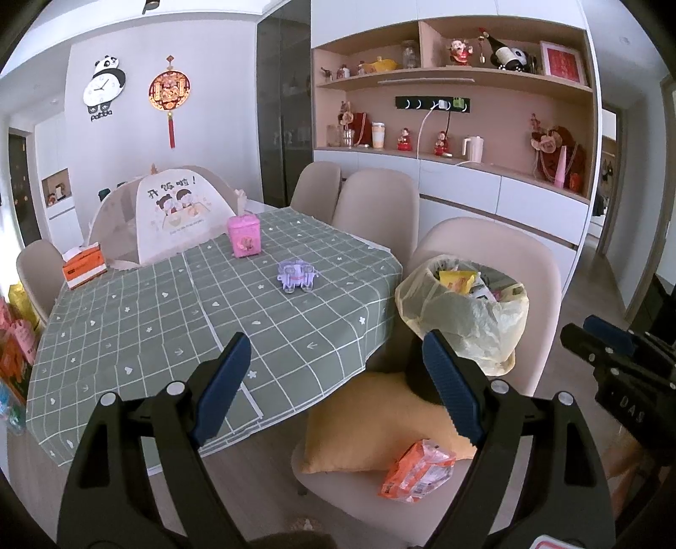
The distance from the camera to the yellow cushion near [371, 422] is 45.3 cm.
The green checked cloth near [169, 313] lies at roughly 42.6 cm from the camera.
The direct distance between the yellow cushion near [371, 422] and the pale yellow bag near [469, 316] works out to 28.5 cm.
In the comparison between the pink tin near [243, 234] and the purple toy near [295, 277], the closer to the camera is the purple toy.
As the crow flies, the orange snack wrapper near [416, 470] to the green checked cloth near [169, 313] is 57.5 cm.
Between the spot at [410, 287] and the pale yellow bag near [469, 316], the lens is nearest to the pale yellow bag near [469, 316].
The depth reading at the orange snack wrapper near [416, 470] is 37.4 cm.
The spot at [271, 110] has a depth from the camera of 188.9 cm.
